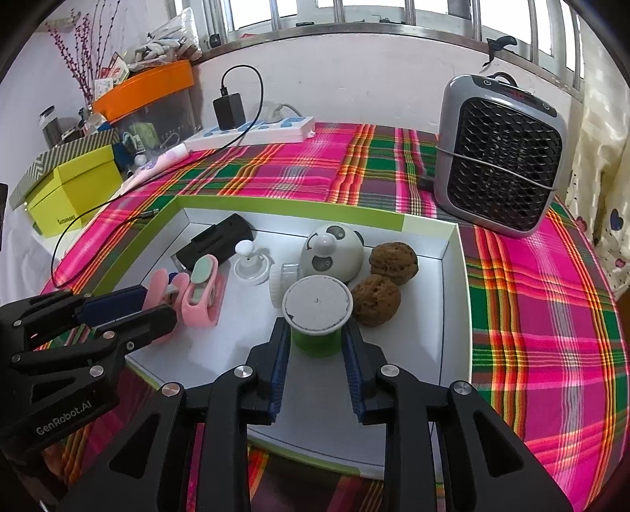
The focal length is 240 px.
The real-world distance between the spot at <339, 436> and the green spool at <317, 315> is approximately 0.06 metres.
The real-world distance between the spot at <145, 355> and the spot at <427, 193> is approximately 0.29 metres.
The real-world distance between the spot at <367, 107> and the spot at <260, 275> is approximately 0.44 metres.
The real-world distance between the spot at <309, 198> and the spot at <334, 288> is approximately 0.14 metres.
